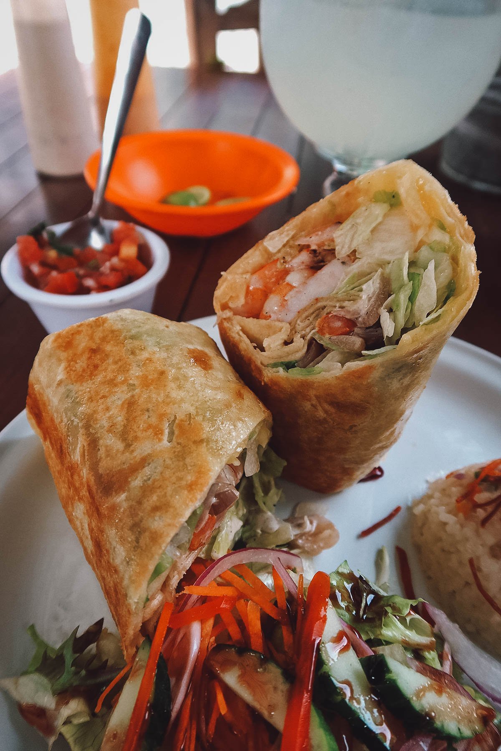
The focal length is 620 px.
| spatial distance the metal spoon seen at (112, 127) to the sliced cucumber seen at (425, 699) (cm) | 25.5 |
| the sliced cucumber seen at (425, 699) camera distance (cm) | 15.6 |
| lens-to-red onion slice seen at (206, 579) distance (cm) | 17.8 |
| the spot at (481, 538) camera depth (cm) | 20.5 |
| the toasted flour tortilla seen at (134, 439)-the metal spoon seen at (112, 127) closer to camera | toasted flour tortilla |
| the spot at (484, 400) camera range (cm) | 25.2 |
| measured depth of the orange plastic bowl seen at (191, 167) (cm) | 37.8 |
